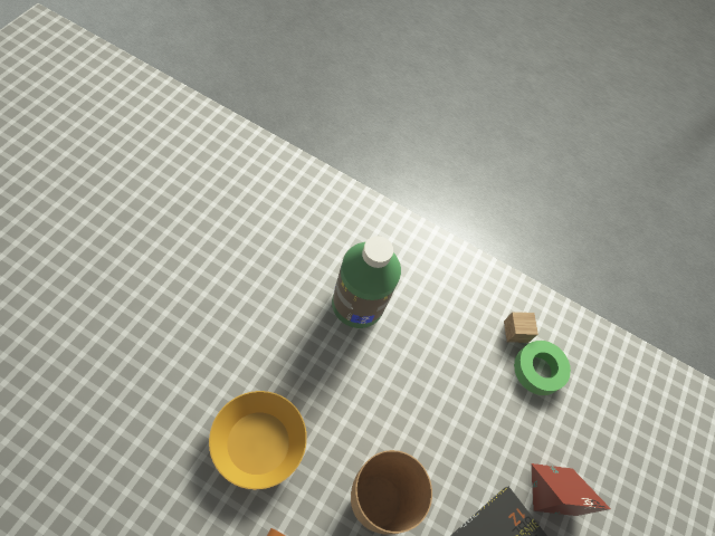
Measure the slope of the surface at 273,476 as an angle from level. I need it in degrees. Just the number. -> 54
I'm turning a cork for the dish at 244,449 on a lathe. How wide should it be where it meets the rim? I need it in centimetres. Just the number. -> 9.6
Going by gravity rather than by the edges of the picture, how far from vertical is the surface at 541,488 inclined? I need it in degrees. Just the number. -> 0
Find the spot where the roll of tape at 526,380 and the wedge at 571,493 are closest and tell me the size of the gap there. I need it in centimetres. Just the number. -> 8.0
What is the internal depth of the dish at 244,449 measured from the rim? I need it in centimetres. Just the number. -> 2.4
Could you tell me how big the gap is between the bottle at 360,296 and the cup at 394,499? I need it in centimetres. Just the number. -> 15.9
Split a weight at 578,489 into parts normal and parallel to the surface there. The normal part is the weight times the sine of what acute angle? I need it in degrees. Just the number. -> 35
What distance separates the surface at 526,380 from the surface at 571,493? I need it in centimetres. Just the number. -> 13.3
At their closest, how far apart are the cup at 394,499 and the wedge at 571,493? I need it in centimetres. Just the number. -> 13.8
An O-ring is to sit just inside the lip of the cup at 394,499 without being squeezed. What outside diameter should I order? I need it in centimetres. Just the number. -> 6.8
